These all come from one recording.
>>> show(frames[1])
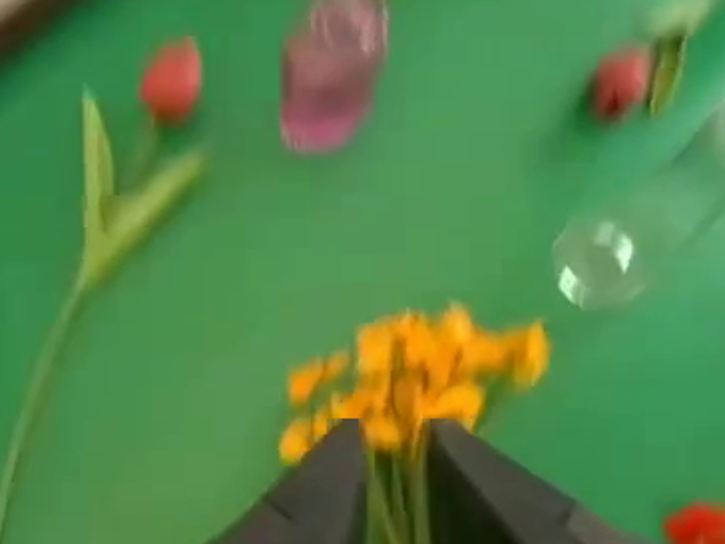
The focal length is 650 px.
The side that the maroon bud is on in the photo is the right.
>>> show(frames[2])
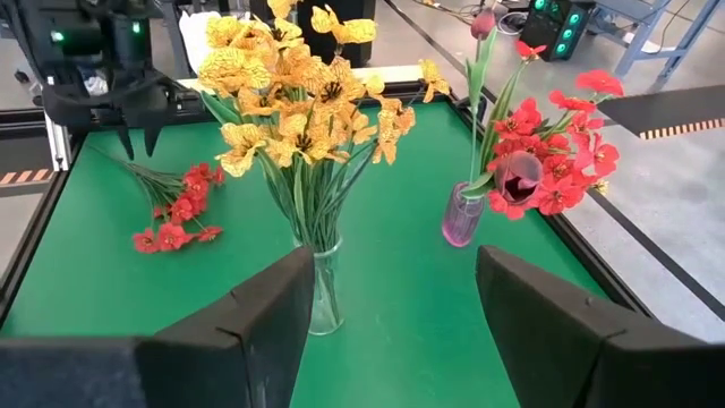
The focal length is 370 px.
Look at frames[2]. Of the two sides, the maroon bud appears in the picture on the right.
